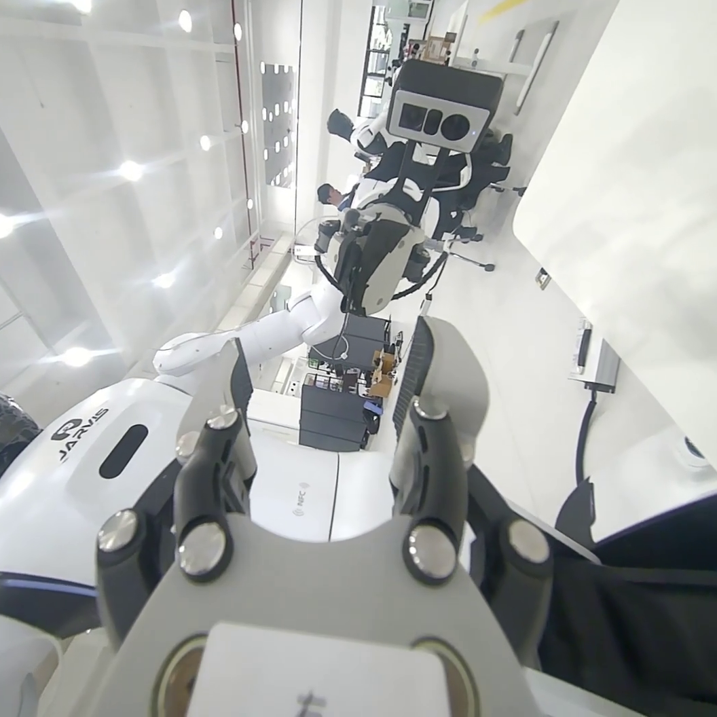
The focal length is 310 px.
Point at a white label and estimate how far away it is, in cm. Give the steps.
Pixel: (252, 671)
Opposite edges: (200, 669), (443, 669)
Size in pixels = 443 - 200 = 243 px
True size ≈ 3.6 cm
Depth = focal length · true size / size in pixels = 310 · 3.6 / 243 = 4.6 cm
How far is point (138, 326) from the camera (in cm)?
487.3
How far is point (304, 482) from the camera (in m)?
0.375
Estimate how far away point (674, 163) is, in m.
0.294
